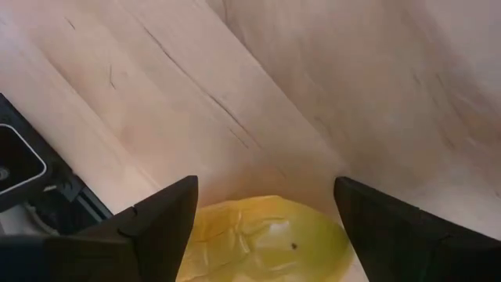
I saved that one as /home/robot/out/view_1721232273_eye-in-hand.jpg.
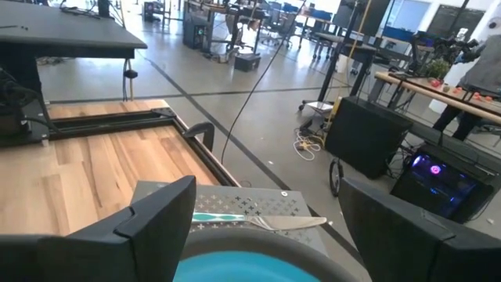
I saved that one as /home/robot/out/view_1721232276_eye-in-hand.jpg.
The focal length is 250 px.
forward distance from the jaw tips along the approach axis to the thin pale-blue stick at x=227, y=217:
6.2 in.
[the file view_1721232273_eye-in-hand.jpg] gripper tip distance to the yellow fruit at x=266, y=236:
0.8 in.
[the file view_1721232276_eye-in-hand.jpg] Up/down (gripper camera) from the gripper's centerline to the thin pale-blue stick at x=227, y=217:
Down.
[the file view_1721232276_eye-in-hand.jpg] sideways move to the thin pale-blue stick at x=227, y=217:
Left 1.4 in.
